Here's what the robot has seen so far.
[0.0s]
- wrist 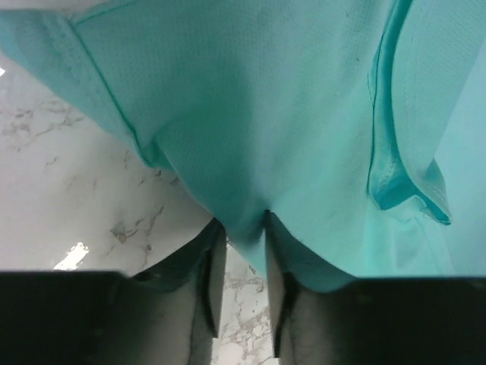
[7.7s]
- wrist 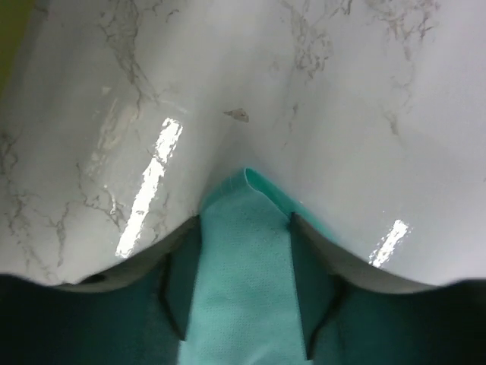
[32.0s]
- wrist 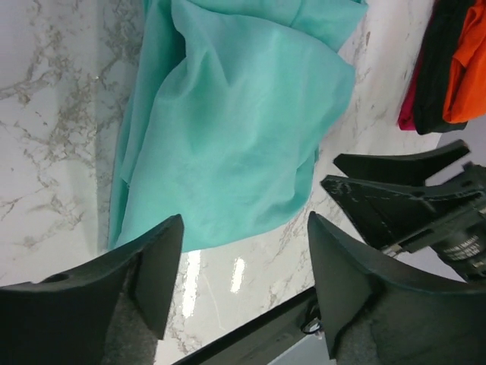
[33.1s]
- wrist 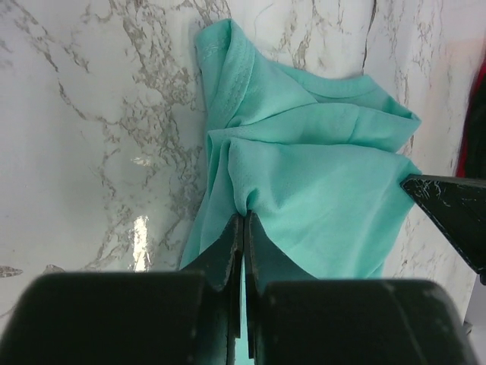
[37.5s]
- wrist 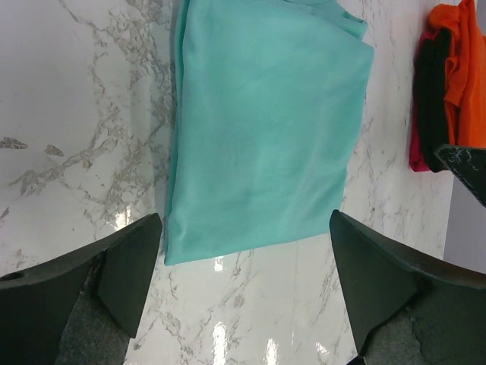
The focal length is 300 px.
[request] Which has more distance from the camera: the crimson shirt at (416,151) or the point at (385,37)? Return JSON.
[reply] {"value": "crimson shirt at (416,151)"}
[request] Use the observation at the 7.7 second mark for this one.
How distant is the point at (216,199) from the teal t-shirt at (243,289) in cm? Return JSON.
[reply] {"value_cm": 5.2}
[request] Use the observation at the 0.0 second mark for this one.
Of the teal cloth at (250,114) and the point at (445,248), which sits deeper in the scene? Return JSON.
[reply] {"value": "point at (445,248)"}
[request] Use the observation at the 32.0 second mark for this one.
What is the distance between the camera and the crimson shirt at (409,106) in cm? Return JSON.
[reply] {"value_cm": 44.2}
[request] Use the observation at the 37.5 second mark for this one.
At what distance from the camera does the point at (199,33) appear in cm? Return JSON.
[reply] {"value_cm": 17.9}
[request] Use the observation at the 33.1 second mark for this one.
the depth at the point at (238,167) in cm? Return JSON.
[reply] {"value_cm": 15.2}
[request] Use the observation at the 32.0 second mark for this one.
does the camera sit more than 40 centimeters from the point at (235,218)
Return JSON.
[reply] {"value": false}
